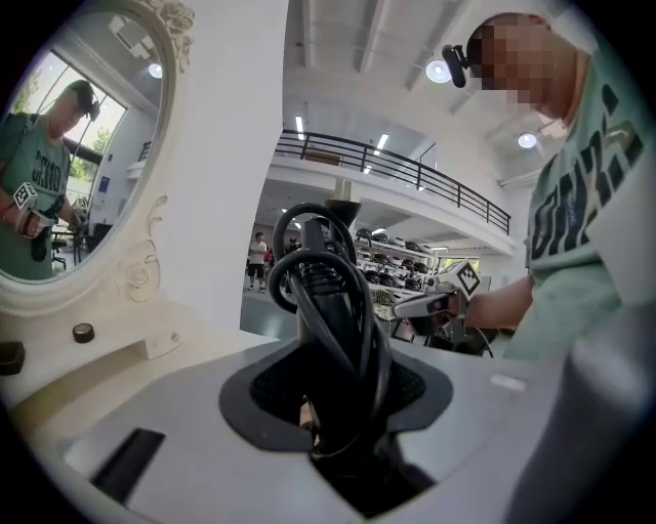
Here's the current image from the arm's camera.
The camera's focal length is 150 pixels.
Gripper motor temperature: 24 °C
Prompt: Straight-line distance, the hair dryer at column 328, row 298 to the spot at pixel column 436, row 146?
Response: 18 ft.

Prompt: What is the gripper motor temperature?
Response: The gripper motor temperature is 24 °C.

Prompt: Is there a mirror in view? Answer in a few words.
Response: Yes, there is.

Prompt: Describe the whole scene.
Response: A person in a green shirt with printed lettering stands at a white table holding a gripper device, beside an ornate white-framed mirror. A black object with a coiled cord is in front of the camera. Behind is a large white room with shelves and an upper level with a black railing.

Prompt: What's the straight distance from the spot at pixel column 273, row 310 over to the spot at pixel column 414, row 326?
Response: 10 ft.

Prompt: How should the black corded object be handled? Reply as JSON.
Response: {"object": "black corded object", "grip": "firm, around the solid body", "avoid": "pulling or snagging the cord", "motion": "slow and steady"}

